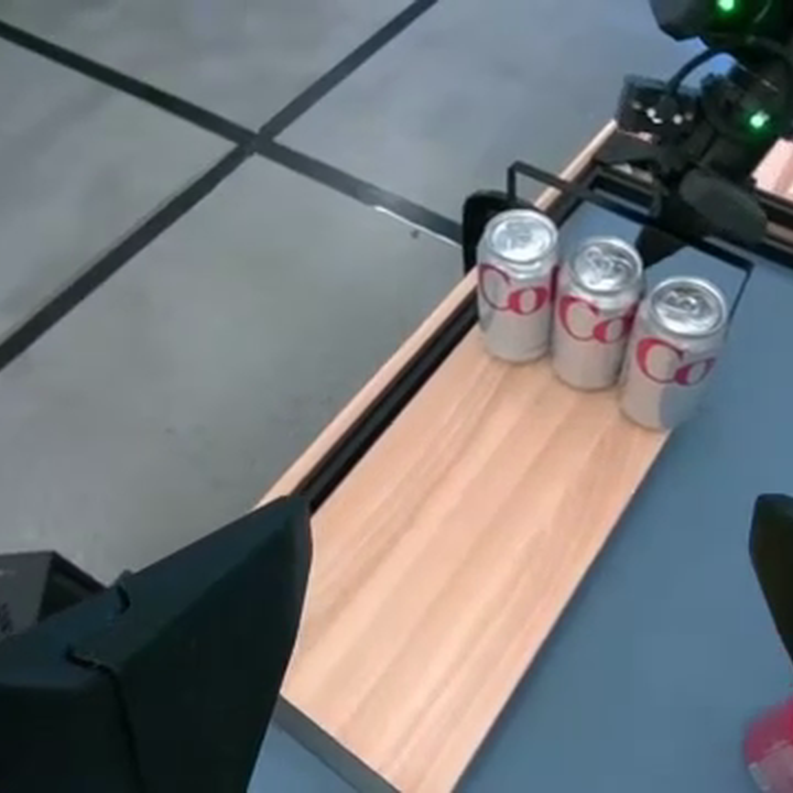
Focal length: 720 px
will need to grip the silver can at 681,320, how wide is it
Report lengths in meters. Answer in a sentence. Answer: I'd say 0.063 m.
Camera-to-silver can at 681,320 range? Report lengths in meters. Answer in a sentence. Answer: The camera is 0.508 m from the silver can at 681,320.
